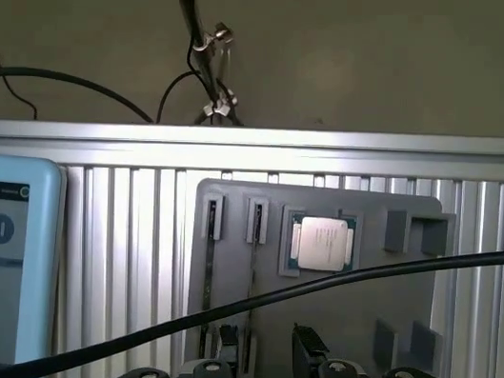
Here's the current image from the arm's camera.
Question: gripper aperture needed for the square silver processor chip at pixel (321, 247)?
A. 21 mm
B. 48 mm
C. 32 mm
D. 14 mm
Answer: B

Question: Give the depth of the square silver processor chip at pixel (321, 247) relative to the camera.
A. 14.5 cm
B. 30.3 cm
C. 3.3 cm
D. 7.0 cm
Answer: B

